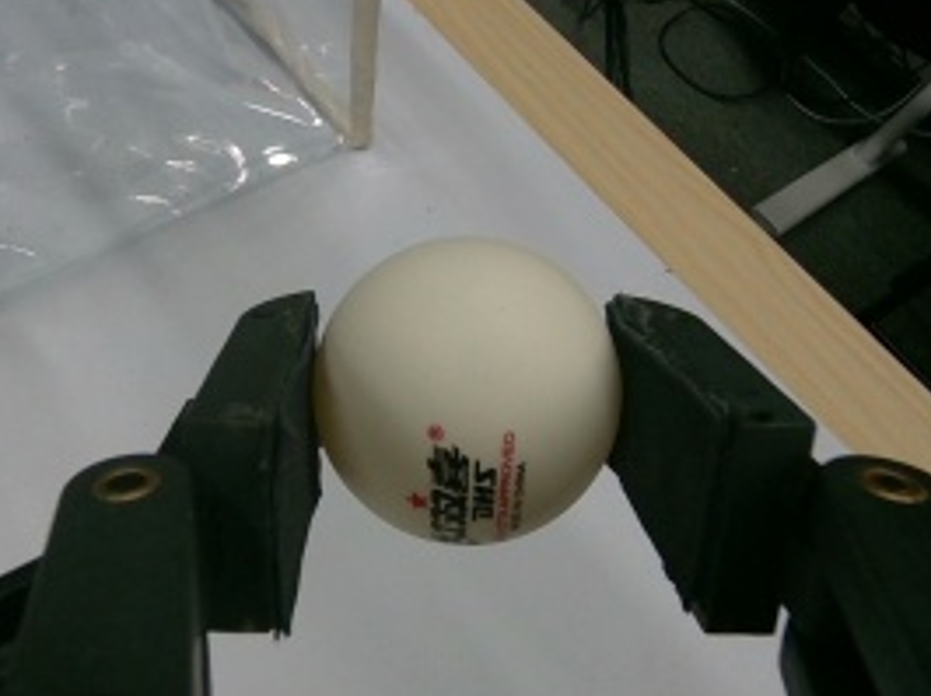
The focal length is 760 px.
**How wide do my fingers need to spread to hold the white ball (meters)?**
0.035

